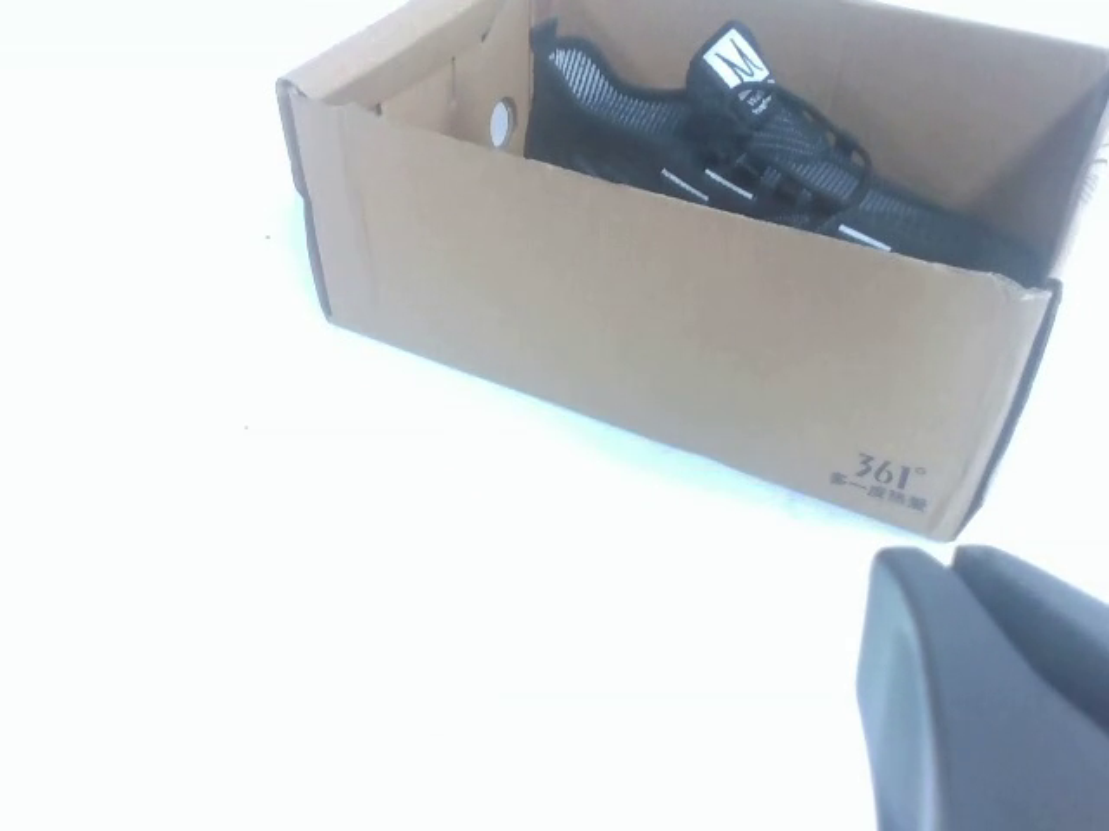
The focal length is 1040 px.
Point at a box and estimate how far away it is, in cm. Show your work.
Position in the image: (856, 376)
Endpoints: (279, 92), (1055, 304)
Span in pixels = sqrt((1055 - 279)**2 + (304 - 92)**2) = 804 px
True span ~ 30.7 cm
Distance = focal length * true span / span in pixels = 1040 * 30.7 / 804 = 39.7 cm
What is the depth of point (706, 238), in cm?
37.5
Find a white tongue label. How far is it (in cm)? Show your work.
Position in the image: (733, 59)
Endpoints: (719, 42), (755, 82)
Span in pixels = sqrt((755 - 719)**2 + (82 - 42)**2) = 54 px
True span ~ 2.5 cm
Distance = focal length * true span / span in pixels = 1040 * 2.5 / 54 = 48.1 cm
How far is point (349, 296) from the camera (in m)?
0.500
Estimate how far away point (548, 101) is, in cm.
50.9
